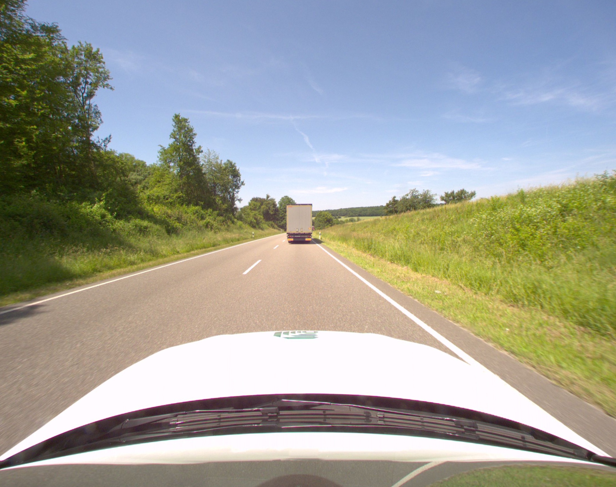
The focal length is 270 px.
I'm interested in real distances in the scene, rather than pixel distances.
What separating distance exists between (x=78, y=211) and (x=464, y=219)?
22.8 metres

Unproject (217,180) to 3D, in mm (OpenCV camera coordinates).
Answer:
(-20565, -14069, 60035)

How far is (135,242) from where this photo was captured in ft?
56.6

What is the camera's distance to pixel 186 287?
285 inches

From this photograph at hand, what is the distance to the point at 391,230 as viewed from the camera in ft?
82.0

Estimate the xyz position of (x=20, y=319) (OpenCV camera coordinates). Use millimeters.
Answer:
(-5014, 1297, 4558)

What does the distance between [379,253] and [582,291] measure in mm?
10225

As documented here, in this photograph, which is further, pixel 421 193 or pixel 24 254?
pixel 421 193

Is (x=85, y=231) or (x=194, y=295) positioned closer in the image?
(x=194, y=295)

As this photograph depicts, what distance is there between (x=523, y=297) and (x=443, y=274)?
9.19ft

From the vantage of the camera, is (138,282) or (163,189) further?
(163,189)

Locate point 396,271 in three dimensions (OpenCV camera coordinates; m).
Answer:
(2.94, 0.90, 9.50)

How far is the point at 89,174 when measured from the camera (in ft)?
83.3

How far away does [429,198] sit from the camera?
73.3 meters

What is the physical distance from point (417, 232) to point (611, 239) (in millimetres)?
10873

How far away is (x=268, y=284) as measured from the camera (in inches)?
293

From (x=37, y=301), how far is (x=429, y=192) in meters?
79.7

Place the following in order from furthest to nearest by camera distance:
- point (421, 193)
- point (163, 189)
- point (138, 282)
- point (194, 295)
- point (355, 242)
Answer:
point (421, 193) → point (163, 189) → point (355, 242) → point (138, 282) → point (194, 295)

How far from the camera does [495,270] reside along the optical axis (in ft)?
21.3

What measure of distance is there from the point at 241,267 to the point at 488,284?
8.00 m

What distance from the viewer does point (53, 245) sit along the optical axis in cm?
1059

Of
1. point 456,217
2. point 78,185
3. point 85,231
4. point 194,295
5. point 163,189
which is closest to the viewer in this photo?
point 194,295

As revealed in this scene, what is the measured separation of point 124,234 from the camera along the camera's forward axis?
17875 millimetres
